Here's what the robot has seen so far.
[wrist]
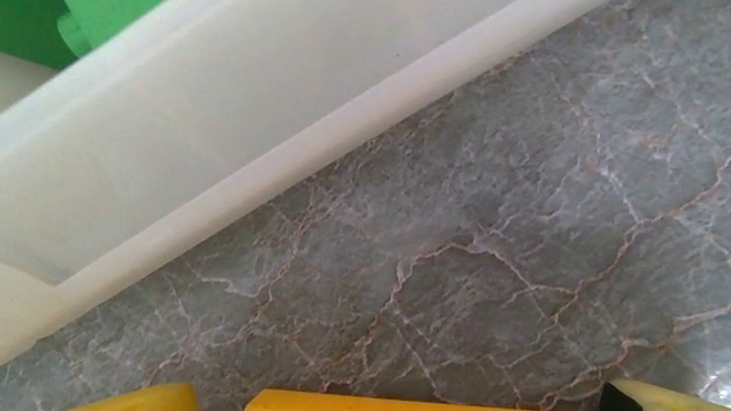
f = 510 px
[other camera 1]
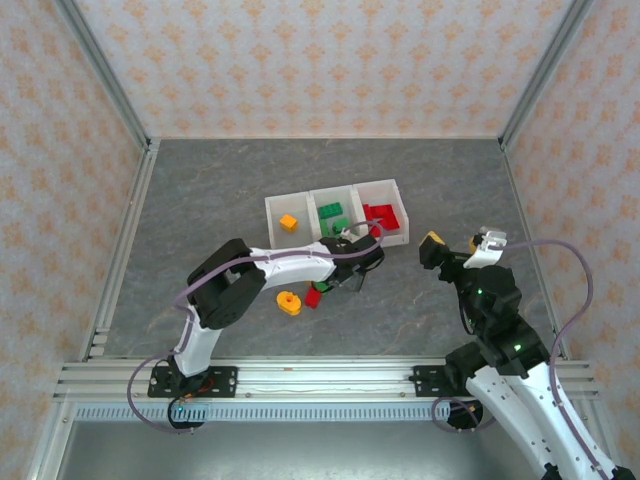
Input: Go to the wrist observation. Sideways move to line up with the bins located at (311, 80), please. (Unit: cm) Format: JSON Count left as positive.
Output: {"left_cm": 1.1}
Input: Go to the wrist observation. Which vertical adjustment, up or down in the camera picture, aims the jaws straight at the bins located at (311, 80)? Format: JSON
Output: {"result": "up"}
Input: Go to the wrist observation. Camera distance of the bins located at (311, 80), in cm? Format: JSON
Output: {"result_cm": 5.9}
